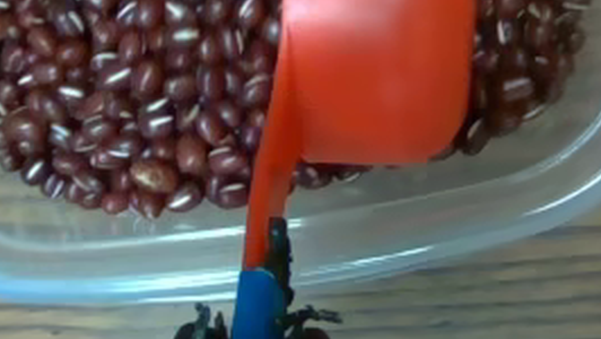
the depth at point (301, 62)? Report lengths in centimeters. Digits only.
11.1
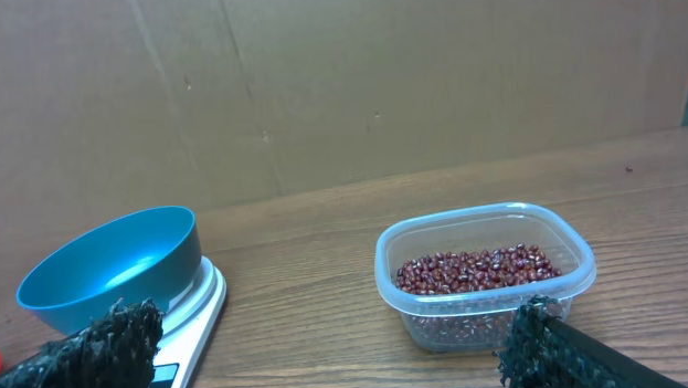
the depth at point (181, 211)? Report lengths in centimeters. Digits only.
41.5
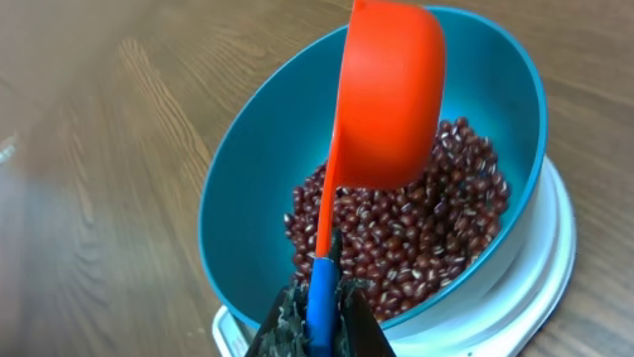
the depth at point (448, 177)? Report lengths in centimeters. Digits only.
20.8
